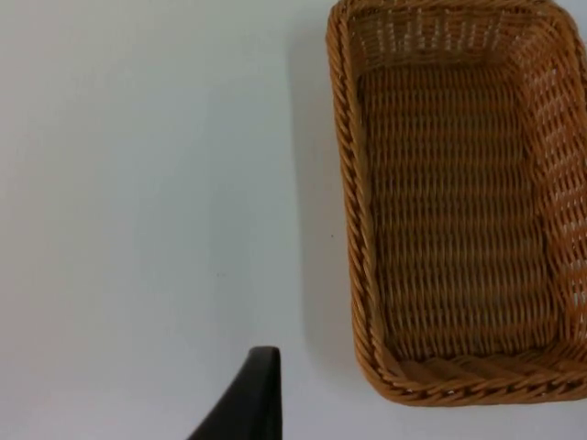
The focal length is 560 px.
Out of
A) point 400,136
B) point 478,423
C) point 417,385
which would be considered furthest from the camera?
point 400,136

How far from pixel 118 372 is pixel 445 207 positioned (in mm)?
257

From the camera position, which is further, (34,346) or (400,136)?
(400,136)

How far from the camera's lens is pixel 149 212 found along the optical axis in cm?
40.9

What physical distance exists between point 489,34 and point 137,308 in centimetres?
33.7

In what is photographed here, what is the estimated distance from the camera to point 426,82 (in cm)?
45.8

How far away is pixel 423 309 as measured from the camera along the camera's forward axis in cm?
39.4

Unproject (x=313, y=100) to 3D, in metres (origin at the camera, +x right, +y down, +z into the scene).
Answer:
(0.013, -0.105, 0.453)

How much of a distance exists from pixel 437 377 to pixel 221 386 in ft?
0.456

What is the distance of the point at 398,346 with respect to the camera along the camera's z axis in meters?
0.386

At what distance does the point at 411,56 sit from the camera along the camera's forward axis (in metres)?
0.456

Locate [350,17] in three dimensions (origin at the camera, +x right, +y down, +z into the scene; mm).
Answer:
(39, -155, 412)

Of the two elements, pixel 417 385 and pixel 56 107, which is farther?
pixel 56 107

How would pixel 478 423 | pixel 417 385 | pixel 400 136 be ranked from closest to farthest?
pixel 417 385 < pixel 478 423 < pixel 400 136

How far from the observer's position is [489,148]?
0.442m

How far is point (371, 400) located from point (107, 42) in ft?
1.120

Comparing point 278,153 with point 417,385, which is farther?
point 278,153

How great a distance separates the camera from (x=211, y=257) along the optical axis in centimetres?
40.2

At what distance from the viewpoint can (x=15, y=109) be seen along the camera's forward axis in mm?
428

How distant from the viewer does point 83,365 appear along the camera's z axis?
1.213 feet

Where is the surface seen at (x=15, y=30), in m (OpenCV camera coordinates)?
(-0.224, -0.159, 0.451)

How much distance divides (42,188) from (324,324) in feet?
0.735

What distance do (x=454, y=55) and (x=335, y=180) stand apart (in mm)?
145
